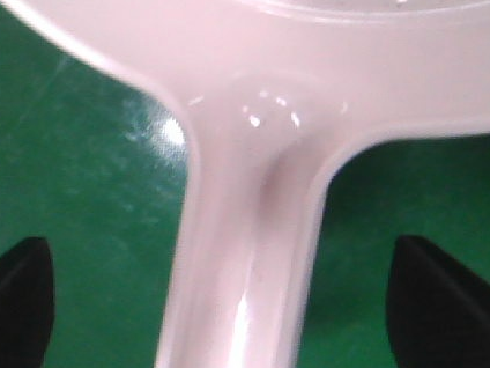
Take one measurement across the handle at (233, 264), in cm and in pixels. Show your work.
Actual size: about 2.9 cm
Endpoints: (176, 255), (309, 277)
Size in pixels = sqrt((309 - 176)^2 + (277 - 255)^2) = 135 px
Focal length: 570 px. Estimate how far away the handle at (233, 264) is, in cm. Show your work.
Depth = focal length * actual size / size in pixels = 570 * 2.9 / 135 = 12.2 cm
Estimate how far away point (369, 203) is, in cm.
18.8
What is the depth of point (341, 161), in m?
0.107
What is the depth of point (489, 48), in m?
0.128
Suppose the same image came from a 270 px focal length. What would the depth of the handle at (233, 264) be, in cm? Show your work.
Depth = focal length * actual size / size in pixels = 270 * 2.9 / 135 = 5.8 cm
